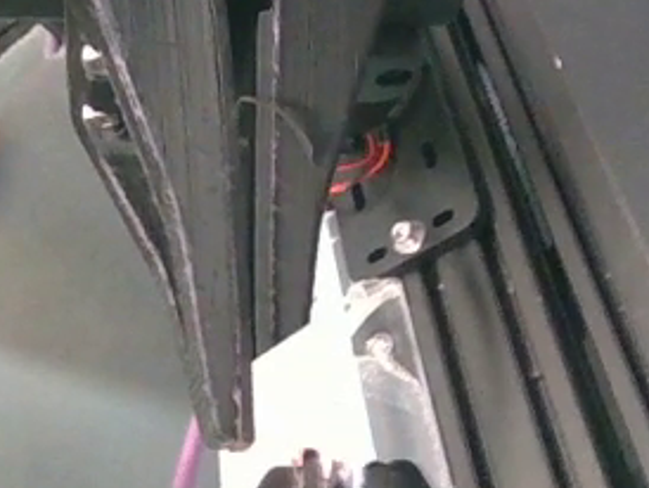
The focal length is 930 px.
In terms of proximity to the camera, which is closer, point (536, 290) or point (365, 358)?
point (536, 290)

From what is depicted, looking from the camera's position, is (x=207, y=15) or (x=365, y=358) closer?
(x=207, y=15)

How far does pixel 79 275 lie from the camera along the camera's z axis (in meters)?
0.575

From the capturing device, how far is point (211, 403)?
13.1 centimetres

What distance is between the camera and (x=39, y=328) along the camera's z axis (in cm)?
58.1

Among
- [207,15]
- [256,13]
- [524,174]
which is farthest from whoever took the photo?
[524,174]

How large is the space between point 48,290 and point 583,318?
0.363 meters

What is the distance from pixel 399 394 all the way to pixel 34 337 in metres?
0.288

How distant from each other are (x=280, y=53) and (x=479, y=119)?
0.958ft

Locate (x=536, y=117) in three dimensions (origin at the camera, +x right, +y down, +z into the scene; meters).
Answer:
(0.093, -0.056, 0.404)

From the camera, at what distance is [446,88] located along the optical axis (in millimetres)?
429

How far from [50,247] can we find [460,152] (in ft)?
1.044

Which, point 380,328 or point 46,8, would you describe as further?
point 380,328

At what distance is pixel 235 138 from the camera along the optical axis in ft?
0.440

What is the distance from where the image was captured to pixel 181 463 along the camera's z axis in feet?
1.495

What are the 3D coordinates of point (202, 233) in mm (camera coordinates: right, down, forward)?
(-17, -2, 130)

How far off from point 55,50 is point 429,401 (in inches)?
18.51

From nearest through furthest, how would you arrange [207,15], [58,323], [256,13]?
[207,15] → [256,13] → [58,323]

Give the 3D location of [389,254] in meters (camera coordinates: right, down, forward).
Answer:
(0.028, 0.004, 0.408)

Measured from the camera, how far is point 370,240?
419 millimetres

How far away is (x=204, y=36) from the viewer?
5.19 inches

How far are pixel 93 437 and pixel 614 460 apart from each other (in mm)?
289

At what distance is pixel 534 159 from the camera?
396 mm
